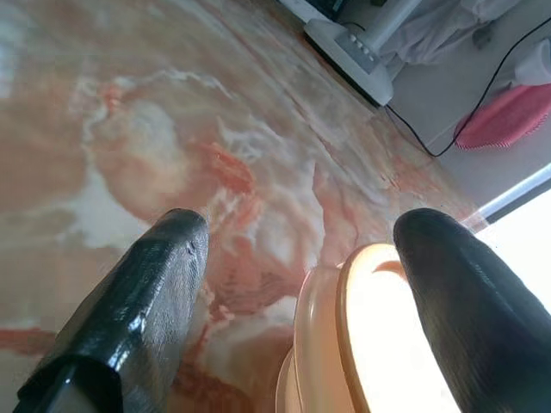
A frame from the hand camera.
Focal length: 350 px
**what depth is pixel x=191, y=280 at
Use cm.**
8.6

**Which is at less depth: pixel x=303, y=317 or pixel x=267, y=267?**
pixel x=303, y=317

**Tell me how much more distant pixel x=442, y=40 is than pixel x=33, y=150. Use cm.**
70.3

**What is the Euclidean distance between pixel x=33, y=150 and pixel x=303, y=317, in cm?**
12.8

**Who's closer to the camera, pixel x=524, y=159 or pixel x=59, y=161?**
pixel x=59, y=161

**Pixel x=191, y=280 is how far from pixel x=524, y=159, in cm?**
90.4

